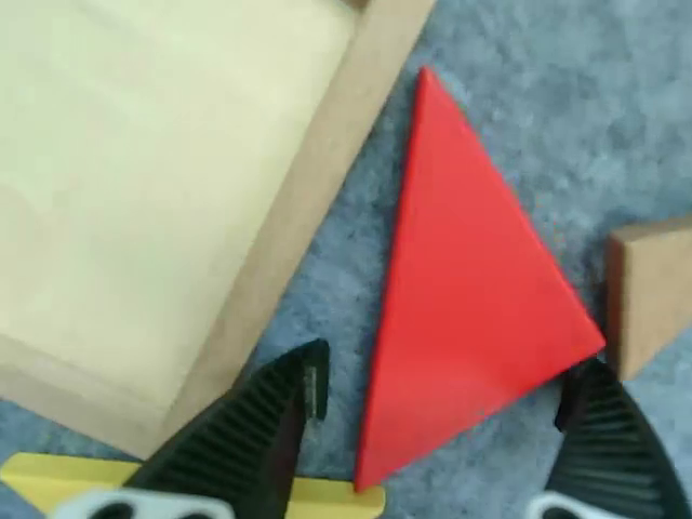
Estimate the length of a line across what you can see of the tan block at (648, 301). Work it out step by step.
Actual size ≈ 2.9 cm
Edges: (648, 223), (648, 360)
Size in pixels = 360 − 223 = 137 px
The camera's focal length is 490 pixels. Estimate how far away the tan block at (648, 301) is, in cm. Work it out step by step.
Distance from the camera = focal length × actual size ÷ size in pixels = 490 × 2.9 ÷ 137 = 10.4 cm
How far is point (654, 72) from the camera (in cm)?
9.4
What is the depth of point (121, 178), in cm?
10.0
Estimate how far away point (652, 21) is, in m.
0.09
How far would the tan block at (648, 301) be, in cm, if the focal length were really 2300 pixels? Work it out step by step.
Distance from the camera = focal length × actual size ÷ size in pixels = 2300 × 2.9 ÷ 137 = 48.7 cm
